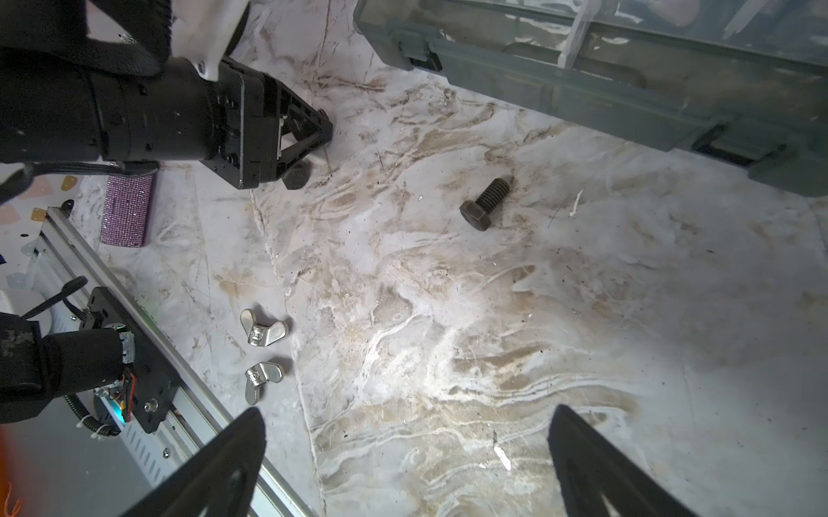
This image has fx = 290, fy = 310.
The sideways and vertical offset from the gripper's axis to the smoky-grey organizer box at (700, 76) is 17.3 cm right and 10.1 cm up.
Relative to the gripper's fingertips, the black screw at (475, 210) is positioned 4.4 cm right, 2.6 cm up and 12.5 cm forward.
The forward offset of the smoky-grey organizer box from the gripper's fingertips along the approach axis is 13.8 cm.
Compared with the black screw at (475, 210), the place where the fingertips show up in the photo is lower.
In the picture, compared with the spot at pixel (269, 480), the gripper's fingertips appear higher.
